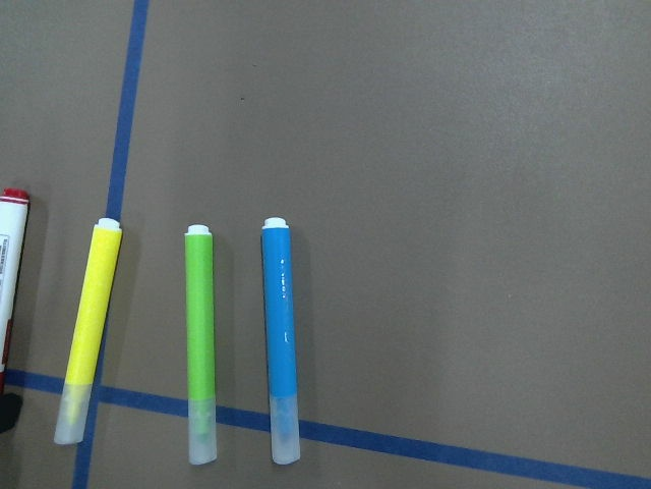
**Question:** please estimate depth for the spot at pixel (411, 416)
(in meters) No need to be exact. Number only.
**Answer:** 0.26

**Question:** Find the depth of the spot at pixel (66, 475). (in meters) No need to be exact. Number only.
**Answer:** 0.28

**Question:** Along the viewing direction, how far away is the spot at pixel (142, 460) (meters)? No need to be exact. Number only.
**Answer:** 0.28

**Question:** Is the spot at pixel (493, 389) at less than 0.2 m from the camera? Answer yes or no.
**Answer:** no

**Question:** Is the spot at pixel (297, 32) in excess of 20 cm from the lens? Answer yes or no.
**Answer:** yes

